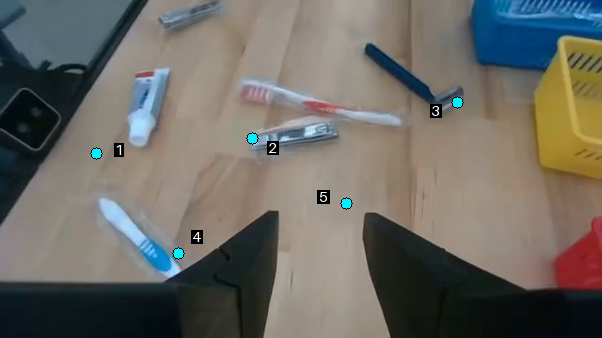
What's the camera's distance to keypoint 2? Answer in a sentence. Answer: In camera coordinates, keypoint 2 has a depth of 29 cm.
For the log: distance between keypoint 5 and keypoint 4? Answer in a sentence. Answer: The distance of keypoint 5 from keypoint 4 is about 14 cm.
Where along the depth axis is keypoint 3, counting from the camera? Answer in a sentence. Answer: From the lens, keypoint 3 is about 30 cm away.
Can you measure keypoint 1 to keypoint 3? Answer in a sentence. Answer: In the real scene, keypoint 1 and keypoint 3 are separated by 35 cm, point to point.
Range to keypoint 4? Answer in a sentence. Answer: In camera coordinates, keypoint 4 has a depth of 24 cm.
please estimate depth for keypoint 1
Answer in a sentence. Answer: The photo places keypoint 1 at a depth of 28 cm.
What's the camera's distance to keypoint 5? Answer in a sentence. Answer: The photo places keypoint 5 at a depth of 25 cm.
